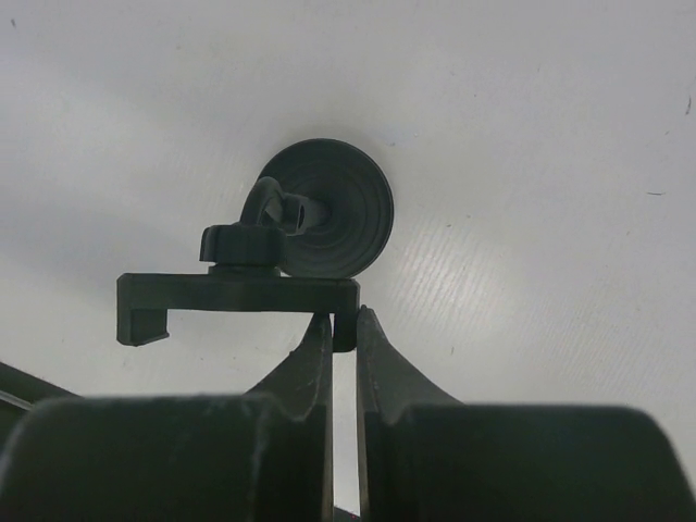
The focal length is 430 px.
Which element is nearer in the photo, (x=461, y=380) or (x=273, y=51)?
(x=273, y=51)

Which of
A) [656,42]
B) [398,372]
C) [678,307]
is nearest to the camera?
[398,372]

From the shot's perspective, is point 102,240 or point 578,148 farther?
point 102,240

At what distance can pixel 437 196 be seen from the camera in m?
0.33

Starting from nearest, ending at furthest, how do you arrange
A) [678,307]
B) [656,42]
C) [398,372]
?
[398,372] → [656,42] → [678,307]

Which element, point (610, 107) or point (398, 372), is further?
point (610, 107)

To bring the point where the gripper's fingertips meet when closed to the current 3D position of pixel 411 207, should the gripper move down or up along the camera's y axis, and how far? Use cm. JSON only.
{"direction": "up", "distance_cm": 6.5}

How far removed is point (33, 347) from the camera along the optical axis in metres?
0.36

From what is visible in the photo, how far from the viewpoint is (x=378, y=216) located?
32.0 cm

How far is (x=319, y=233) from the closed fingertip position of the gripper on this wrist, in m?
0.18

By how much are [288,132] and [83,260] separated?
7.99 inches

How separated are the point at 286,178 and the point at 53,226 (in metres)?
0.20

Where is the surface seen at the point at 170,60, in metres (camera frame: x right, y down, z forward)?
(-0.141, -0.163, 0.332)

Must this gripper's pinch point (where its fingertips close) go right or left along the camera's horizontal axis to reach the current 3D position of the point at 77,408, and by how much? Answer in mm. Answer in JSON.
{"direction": "left", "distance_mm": 21}

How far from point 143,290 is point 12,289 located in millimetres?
317

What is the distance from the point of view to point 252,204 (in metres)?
0.15

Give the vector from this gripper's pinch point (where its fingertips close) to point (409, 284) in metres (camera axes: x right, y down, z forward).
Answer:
(0.050, -0.003, 0.194)

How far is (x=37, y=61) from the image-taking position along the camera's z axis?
0.34m

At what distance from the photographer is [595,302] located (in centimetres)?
33.8

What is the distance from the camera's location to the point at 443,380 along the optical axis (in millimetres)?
350

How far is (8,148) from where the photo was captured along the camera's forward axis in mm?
345

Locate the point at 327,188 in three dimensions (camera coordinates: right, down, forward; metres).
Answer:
(-0.016, -0.059, 0.321)

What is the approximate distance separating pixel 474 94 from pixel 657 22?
0.14 m

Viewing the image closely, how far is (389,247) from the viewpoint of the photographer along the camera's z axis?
34.0 cm

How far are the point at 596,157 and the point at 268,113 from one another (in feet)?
0.85

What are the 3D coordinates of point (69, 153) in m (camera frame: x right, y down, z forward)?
(-0.229, -0.092, 0.343)

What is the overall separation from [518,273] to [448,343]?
0.08m
